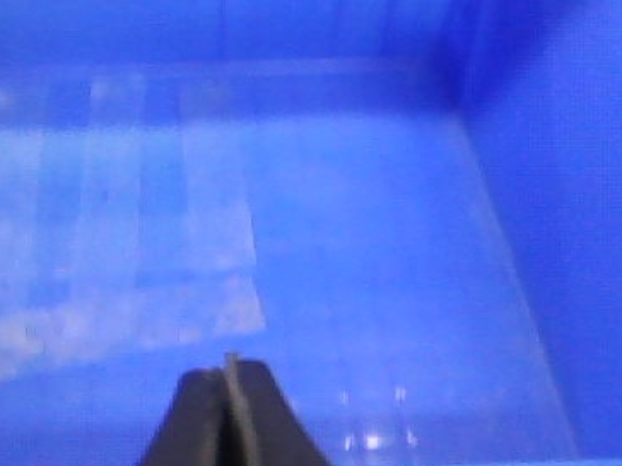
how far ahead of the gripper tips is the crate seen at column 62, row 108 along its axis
35.5 cm
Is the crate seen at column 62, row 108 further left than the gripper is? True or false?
True
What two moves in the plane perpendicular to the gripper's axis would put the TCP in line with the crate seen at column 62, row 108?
Left by 8.7 cm, then down by 4.5 cm
